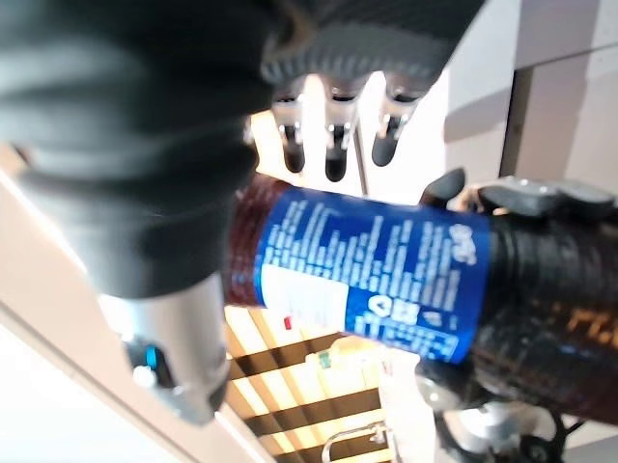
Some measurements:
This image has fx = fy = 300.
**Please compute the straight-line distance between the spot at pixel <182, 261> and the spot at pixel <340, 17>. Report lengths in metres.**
0.06

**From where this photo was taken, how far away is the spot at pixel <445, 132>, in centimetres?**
22

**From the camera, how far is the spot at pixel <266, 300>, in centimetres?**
11

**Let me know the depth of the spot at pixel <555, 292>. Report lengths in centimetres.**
8

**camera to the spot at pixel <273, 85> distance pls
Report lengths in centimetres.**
6

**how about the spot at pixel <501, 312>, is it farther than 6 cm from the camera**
Yes.

